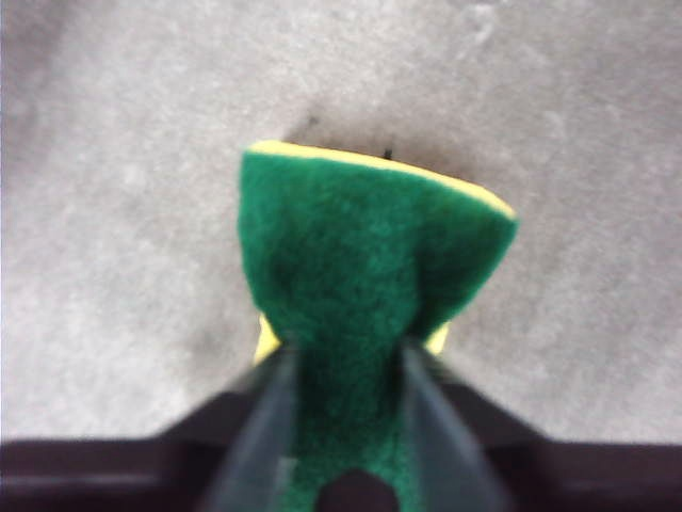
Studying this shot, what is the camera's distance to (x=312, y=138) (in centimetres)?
14.1

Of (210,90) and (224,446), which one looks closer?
(224,446)

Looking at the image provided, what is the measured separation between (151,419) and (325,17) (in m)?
0.131

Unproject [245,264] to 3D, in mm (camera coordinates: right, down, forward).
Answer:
(-28, 3, 132)

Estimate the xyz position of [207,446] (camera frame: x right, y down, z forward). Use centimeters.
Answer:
(-2.1, 2.8, 7.0)

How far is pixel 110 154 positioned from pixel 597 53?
0.145m

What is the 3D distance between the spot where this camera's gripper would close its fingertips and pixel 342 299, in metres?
0.022

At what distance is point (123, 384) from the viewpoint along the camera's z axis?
0.148 metres

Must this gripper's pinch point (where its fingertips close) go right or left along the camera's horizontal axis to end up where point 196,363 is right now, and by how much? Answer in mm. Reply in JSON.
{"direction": "left", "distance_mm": 47}

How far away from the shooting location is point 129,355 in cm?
14.7

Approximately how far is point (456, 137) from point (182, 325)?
99 millimetres

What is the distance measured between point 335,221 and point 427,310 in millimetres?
34

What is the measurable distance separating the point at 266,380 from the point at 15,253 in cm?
9.8

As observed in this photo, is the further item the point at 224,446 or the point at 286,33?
the point at 286,33

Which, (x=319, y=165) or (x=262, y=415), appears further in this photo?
(x=319, y=165)

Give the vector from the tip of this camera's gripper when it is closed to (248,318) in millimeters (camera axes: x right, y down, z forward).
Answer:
(-30, -6, 12)

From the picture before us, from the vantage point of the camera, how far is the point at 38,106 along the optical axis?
0.464ft

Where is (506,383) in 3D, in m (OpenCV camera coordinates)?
(0.048, 0.039, 0.147)

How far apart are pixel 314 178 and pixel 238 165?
3.2 cm

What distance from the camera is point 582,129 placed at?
14.1cm

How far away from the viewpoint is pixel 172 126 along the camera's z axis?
0.142m

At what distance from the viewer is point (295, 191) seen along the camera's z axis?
0.404 ft

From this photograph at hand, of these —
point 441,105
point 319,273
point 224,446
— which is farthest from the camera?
point 441,105

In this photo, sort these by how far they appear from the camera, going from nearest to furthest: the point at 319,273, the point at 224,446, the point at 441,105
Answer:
1. the point at 224,446
2. the point at 319,273
3. the point at 441,105

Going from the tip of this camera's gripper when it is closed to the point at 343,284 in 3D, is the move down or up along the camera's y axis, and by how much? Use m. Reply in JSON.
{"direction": "up", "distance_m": 0.019}

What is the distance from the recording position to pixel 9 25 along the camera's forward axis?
14.0 centimetres

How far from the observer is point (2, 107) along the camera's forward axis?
141mm
